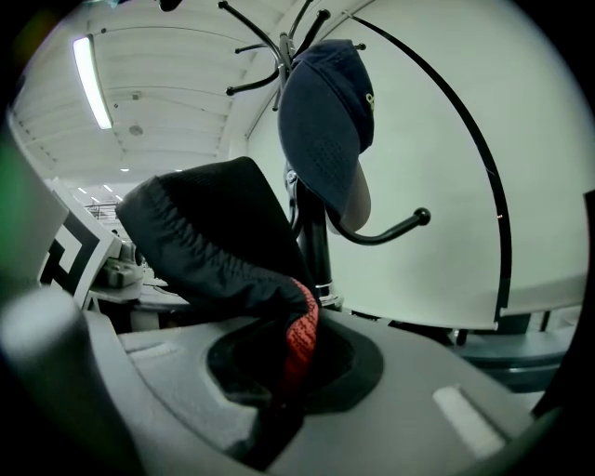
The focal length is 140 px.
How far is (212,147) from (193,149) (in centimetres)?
36.2

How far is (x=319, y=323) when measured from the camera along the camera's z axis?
0.084m

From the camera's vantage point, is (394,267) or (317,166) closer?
(317,166)

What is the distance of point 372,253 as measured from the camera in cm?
45.6

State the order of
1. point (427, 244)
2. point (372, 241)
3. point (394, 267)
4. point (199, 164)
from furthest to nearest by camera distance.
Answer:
point (199, 164) → point (394, 267) → point (427, 244) → point (372, 241)

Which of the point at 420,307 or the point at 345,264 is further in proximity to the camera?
the point at 345,264

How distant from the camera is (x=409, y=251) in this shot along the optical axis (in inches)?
14.05

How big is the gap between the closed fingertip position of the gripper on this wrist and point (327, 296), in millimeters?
46

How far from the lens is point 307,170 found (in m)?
0.090

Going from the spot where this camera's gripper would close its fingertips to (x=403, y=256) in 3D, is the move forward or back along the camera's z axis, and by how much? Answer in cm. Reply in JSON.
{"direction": "forward", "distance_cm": 26.6}

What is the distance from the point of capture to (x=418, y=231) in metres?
0.335

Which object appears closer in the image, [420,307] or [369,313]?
[420,307]

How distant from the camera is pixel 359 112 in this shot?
90 mm

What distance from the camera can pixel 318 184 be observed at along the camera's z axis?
0.311ft

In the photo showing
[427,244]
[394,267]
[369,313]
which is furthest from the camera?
[369,313]

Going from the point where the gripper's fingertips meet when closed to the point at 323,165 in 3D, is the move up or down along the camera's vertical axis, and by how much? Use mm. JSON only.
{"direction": "up", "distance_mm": 103}

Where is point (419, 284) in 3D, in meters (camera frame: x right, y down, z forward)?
(0.360, 0.146, 0.327)

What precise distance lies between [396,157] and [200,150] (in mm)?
3035

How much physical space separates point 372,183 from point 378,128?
0.710 ft

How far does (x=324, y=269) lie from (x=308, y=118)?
0.422 ft

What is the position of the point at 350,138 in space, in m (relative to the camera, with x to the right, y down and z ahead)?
(0.043, -0.081, 0.100)

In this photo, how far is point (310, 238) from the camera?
5.28 inches

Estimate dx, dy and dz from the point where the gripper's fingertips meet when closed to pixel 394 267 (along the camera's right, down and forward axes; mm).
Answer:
(315, 47, 286)

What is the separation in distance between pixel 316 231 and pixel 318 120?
0.094 m

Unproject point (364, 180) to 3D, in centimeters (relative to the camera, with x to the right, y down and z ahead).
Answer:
(10.7, -8.8, 20.4)

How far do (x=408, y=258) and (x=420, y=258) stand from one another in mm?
36

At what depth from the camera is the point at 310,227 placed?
0.135 metres
